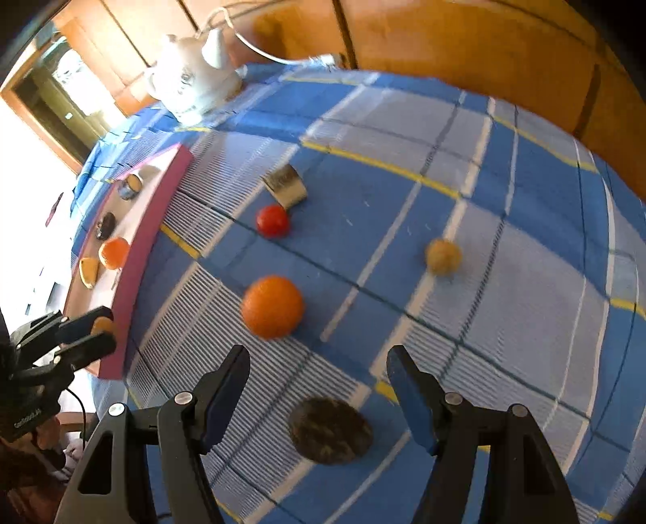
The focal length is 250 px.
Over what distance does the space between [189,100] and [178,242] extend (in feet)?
0.965

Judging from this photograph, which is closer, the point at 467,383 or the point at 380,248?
the point at 467,383

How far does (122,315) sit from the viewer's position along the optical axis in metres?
0.185

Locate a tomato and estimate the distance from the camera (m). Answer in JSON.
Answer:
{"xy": [273, 221], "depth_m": 0.178}

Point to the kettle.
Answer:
(194, 77)

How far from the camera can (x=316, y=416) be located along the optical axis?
10.4 cm

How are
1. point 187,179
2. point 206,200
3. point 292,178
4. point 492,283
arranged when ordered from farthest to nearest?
point 187,179, point 206,200, point 292,178, point 492,283

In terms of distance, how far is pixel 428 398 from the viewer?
0.241 feet

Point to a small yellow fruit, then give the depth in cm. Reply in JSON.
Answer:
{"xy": [443, 256], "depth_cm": 13.9}

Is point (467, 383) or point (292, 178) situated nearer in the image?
point (467, 383)

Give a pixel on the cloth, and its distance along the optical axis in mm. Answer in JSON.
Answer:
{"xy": [330, 255], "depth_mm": 177}

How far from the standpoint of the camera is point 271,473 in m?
0.124

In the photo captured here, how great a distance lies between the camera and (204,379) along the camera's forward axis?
0.084 meters

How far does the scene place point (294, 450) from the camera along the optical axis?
5.07 inches

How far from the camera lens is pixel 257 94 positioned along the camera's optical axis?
318 millimetres

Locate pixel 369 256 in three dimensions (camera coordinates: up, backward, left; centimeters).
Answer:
(1.8, -16.9, -3.6)

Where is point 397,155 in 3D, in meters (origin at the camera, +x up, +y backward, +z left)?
(0.114, -0.196, -0.072)

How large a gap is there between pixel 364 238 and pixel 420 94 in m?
0.229

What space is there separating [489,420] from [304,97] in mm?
377

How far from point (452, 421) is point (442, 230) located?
13.8 cm

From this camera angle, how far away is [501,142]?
0.574ft
